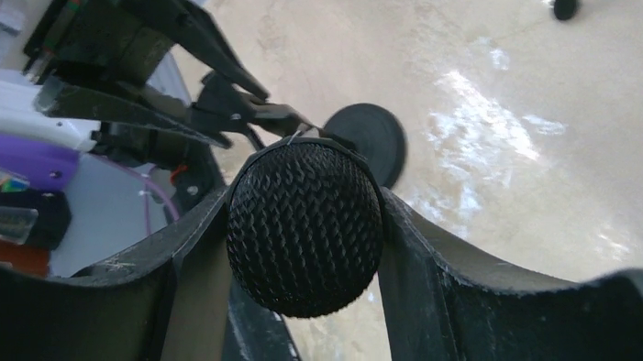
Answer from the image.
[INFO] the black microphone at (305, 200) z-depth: 106 mm
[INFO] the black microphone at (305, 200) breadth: 42 mm
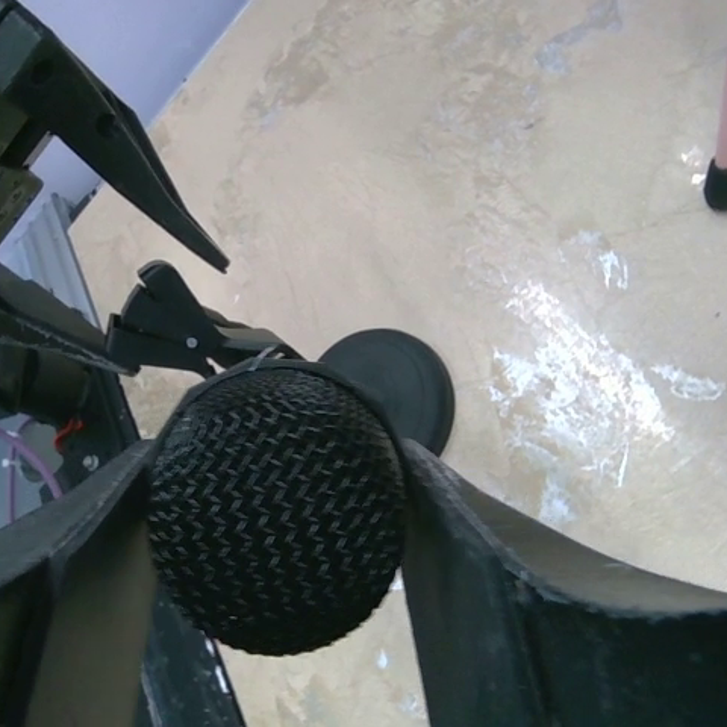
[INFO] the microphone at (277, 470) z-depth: 113 mm
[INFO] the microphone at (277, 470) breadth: 45 mm
